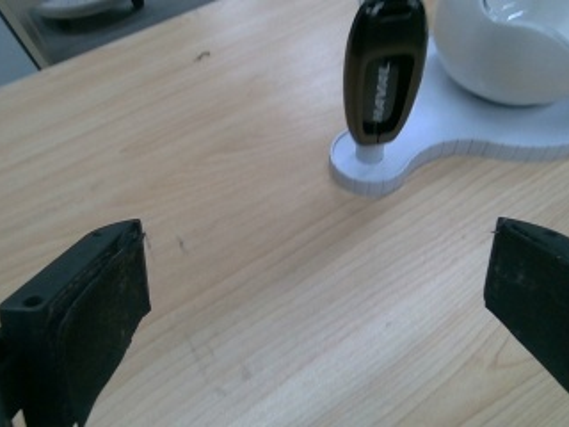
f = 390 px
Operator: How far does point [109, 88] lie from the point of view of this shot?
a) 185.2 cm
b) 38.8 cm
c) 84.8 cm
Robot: b
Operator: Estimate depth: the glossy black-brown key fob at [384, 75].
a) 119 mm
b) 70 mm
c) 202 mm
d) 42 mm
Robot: c
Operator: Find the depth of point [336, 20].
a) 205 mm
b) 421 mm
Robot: b
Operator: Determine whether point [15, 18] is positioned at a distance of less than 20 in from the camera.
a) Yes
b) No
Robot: b
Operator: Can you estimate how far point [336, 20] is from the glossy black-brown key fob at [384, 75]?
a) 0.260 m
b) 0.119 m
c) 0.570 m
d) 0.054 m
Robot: a
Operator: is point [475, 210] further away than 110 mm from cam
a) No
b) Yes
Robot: b
